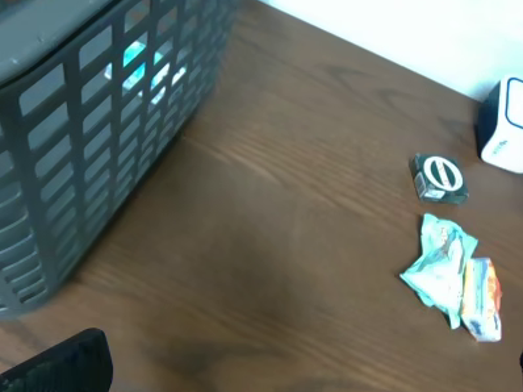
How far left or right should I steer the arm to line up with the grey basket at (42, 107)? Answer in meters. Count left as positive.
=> +0.114
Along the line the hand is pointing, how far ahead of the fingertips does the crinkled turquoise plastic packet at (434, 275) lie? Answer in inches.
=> 11.7
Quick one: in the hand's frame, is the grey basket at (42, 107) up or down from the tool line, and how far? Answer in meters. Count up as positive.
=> +0.031
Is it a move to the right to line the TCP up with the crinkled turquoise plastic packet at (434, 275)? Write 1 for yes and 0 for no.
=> 1
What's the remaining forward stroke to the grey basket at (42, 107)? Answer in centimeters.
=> 10.7
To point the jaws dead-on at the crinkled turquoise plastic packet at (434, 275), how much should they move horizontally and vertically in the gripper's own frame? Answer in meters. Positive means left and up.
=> (-0.126, -0.189)
